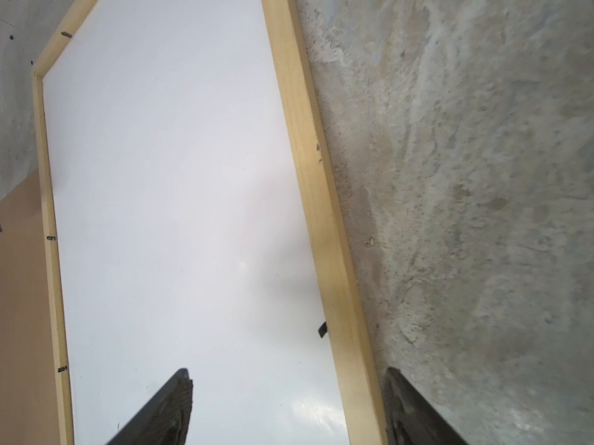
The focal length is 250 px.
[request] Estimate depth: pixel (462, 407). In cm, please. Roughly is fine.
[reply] About 10 centimetres
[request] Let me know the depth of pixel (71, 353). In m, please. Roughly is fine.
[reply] About 0.26 metres
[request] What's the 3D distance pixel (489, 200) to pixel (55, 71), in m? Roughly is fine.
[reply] About 0.46 metres
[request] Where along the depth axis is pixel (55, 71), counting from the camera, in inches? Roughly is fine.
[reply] About 12 inches
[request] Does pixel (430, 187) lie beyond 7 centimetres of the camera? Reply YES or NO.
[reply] YES
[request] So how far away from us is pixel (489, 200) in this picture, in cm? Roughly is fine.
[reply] About 11 centimetres
